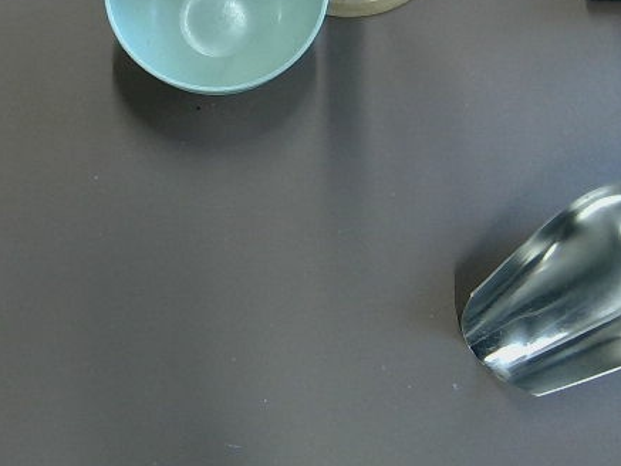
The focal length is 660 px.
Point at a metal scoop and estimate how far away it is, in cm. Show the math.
Location: (580, 306)
Opposite edges: (554, 218), (610, 372)
Apparent size = √((610 − 554)² + (372 − 218)²) = 164 px
Actual size ≈ 9.2 cm
Distance from the camera = focal length × actual size ÷ apparent size = 660 × 9.2 ÷ 164 = 37.0 cm
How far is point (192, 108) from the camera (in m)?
0.437
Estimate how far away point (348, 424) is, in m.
0.397
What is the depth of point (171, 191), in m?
0.427
